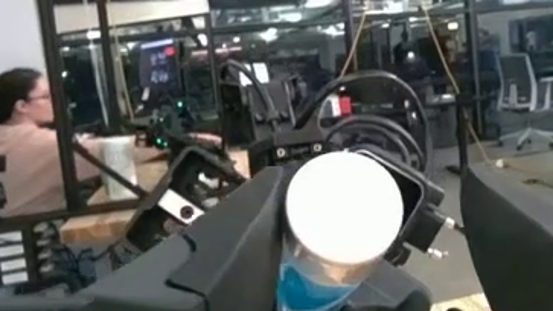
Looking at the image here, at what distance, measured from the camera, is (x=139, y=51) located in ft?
13.06

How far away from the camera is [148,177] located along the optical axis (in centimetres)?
186.2

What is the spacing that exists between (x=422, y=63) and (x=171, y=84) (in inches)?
98.62

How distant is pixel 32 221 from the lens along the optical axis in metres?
1.67

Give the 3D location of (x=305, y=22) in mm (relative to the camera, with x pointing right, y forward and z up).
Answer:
(289, 4810, 1316)

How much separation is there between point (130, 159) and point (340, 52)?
3402 mm

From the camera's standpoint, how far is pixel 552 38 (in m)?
4.88

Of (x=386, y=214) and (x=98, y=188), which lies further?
(x=98, y=188)

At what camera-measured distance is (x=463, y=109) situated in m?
4.92

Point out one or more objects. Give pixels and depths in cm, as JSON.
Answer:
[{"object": "white cap", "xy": [343, 214], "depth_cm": 9.2}]

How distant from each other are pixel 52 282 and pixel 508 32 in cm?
476.3

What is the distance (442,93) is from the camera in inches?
193.63

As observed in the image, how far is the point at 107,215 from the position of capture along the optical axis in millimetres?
1646

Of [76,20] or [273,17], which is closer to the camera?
[76,20]

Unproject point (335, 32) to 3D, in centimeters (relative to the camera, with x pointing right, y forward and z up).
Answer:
(59.2, 482.2, 121.9)

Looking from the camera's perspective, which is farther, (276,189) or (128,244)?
(128,244)

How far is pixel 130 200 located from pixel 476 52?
4202mm

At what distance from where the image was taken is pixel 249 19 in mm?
4809
